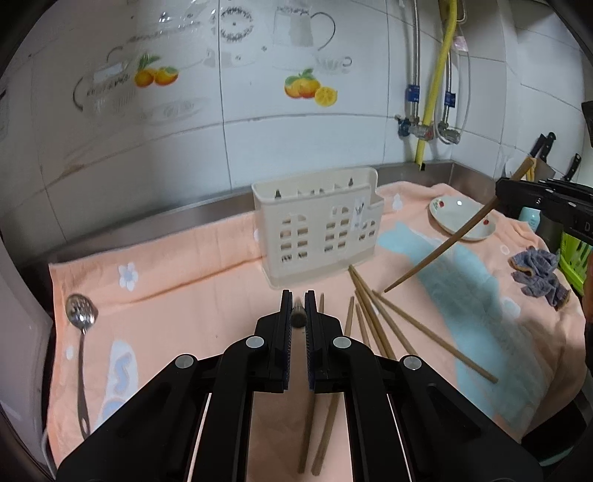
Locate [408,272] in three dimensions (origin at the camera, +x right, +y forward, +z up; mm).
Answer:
(175, 334, -52)

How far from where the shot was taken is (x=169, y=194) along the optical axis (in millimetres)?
310

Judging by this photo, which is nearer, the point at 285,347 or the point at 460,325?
the point at 285,347

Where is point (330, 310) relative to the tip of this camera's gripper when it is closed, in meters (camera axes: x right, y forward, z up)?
(0.043, 0.167, -0.060)

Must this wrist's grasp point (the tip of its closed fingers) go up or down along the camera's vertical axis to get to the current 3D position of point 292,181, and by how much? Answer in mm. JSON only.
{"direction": "up", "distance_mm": 117}

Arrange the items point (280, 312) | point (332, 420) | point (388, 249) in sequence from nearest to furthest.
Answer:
point (280, 312) < point (332, 420) < point (388, 249)

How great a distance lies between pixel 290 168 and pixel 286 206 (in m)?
0.150

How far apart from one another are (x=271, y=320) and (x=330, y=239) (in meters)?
0.227

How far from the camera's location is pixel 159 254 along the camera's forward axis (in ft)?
1.004

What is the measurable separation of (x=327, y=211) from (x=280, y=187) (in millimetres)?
76

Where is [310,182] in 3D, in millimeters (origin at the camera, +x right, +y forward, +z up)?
(18, 325, 84)

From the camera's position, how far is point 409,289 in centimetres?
31.9

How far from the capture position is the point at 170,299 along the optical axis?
304 mm

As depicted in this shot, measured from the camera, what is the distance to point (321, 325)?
92 mm

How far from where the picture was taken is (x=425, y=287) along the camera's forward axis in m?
0.320

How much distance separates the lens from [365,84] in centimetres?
34.7

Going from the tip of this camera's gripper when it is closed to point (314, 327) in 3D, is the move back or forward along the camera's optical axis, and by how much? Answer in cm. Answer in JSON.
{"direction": "back", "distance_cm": 4.1}

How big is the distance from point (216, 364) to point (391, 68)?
0.533 meters

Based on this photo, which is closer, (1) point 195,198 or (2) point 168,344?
(2) point 168,344

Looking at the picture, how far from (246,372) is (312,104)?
1.258 ft

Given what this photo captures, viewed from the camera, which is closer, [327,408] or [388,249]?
[327,408]

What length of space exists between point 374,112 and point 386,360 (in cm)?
45.3

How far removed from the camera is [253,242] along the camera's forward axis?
36.6 cm

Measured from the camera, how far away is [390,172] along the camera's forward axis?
462mm

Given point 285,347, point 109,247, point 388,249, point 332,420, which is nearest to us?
point 285,347

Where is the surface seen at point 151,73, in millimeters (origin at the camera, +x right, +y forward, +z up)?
(-203, 200, 229)

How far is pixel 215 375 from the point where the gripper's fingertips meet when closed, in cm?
7.2
